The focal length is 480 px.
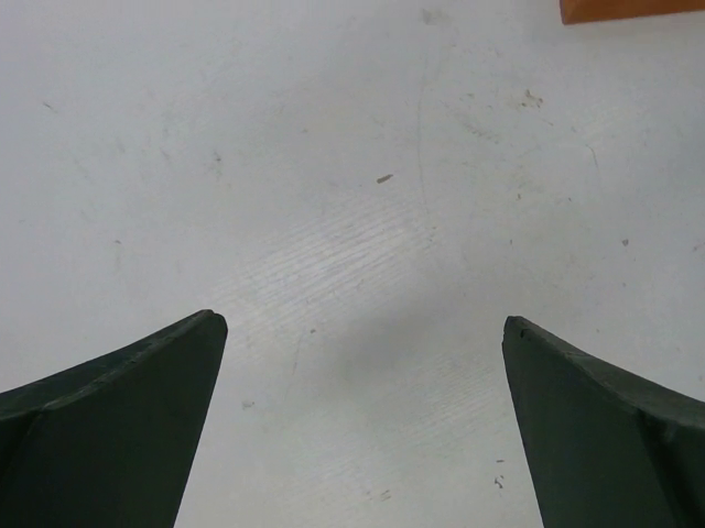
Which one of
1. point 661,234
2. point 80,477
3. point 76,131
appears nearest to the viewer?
point 80,477

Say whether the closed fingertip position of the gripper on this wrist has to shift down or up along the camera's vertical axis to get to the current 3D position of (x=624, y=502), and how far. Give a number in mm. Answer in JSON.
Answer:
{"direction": "down", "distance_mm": 19}

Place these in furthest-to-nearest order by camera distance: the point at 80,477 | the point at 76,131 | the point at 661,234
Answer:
the point at 76,131, the point at 661,234, the point at 80,477

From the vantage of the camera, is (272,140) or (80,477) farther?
(272,140)

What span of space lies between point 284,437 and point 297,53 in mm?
287

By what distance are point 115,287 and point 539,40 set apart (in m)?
0.369

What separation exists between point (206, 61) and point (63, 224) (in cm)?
16.3

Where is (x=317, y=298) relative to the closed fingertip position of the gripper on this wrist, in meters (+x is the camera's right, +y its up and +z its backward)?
(-0.028, -0.007, -0.205)

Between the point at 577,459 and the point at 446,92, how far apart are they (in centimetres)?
31.5

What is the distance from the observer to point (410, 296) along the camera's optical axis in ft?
1.151

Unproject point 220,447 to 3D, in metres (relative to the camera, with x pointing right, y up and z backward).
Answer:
(-0.096, -0.135, -0.353)

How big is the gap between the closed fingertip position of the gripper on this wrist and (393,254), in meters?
0.207

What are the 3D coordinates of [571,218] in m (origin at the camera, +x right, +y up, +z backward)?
(0.163, 0.034, -0.347)

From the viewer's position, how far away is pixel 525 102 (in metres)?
0.352

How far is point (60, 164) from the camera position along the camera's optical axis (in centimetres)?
36.8

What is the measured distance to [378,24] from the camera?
0.360m

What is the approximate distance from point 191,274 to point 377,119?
18.0cm

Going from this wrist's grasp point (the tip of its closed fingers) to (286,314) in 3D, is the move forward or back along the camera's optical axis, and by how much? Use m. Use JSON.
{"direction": "forward", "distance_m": 0.206}

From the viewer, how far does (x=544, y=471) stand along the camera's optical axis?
113 millimetres

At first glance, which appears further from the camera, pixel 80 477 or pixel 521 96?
pixel 521 96

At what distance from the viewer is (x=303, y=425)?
13.80 inches

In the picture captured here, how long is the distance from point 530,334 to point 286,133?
283mm

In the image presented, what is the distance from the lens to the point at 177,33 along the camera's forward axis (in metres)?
0.367

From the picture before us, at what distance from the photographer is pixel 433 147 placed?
1.163 ft

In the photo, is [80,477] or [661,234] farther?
[661,234]

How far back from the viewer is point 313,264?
0.355m

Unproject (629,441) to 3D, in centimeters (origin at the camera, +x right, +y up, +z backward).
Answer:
(4.3, -2.8, -7.1)
